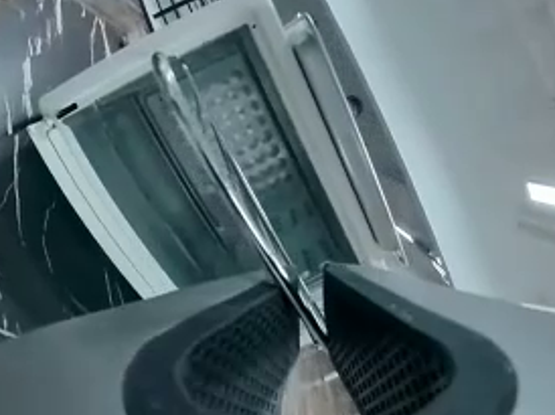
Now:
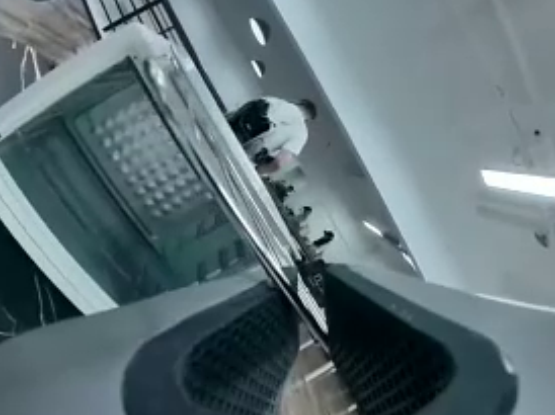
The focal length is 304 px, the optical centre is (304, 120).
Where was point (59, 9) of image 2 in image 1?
out of view
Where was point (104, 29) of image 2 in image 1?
[154, 15]
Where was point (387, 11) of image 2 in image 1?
[440, 12]
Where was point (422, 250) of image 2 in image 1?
[456, 260]
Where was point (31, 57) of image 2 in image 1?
[100, 28]
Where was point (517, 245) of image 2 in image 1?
out of view
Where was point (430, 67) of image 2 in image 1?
[481, 73]
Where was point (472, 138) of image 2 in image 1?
[520, 149]
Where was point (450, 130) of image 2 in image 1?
[497, 139]
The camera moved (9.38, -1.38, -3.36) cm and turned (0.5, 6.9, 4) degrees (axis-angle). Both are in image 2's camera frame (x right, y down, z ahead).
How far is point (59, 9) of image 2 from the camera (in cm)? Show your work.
Match in image 1: out of view, so can't triangulate
Estimated depth ≈ 233.6 cm
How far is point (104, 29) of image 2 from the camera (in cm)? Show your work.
Match in image 1: (154, 15)
Lens distortion: too large to triangulate
Estimated depth ≈ 318.2 cm
